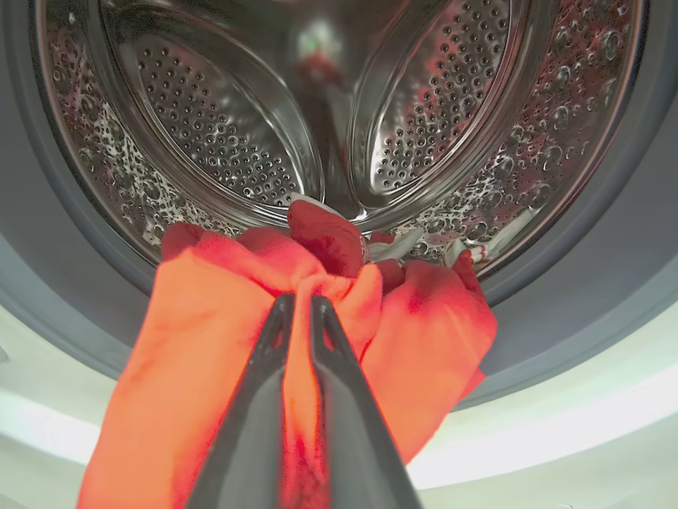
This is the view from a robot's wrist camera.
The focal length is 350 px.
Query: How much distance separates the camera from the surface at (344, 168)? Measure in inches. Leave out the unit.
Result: 18.1
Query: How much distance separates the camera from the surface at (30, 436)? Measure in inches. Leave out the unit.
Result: 6.8
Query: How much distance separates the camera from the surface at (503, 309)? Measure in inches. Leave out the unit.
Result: 8.2
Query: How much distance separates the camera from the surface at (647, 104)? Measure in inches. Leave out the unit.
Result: 5.7
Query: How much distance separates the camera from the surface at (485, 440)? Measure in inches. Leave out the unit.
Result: 9.3
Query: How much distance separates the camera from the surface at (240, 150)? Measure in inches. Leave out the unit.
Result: 17.3
